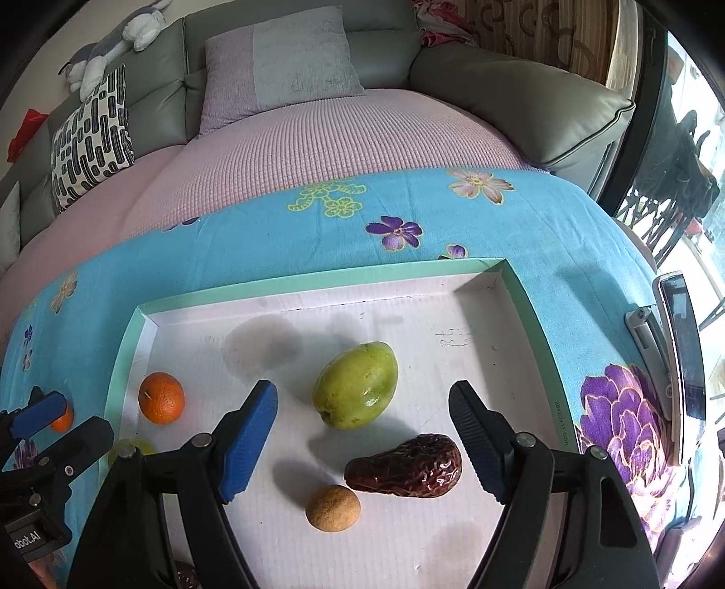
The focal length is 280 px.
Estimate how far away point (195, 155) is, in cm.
41.5
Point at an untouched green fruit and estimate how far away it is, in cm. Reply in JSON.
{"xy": [356, 385], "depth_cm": 12.5}
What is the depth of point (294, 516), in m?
0.12
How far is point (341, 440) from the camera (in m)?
0.14
